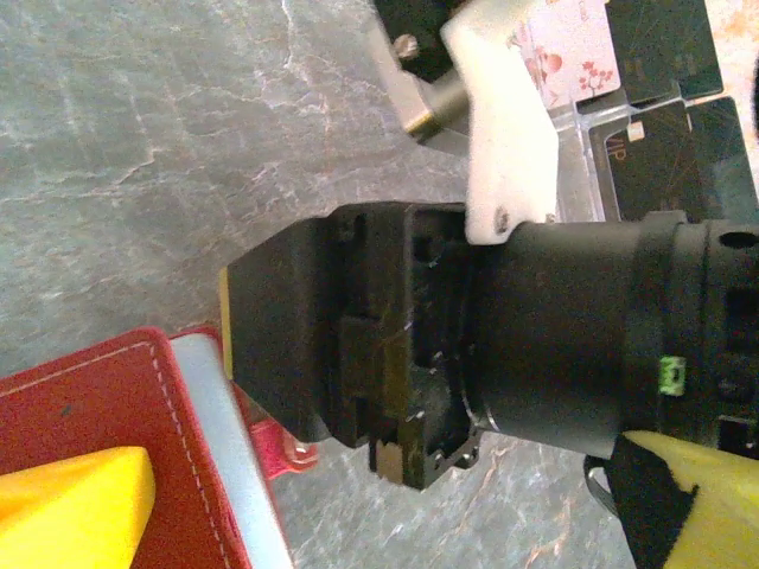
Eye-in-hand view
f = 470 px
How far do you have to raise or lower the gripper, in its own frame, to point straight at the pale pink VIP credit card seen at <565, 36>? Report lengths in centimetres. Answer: up 8.7 centimetres
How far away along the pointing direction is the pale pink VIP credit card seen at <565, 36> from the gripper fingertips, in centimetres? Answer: 27.3 centimetres
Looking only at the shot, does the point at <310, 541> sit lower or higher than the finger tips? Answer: lower
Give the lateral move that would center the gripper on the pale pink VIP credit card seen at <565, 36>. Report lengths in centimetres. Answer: right 11.9 centimetres
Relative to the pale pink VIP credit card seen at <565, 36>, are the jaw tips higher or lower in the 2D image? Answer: lower
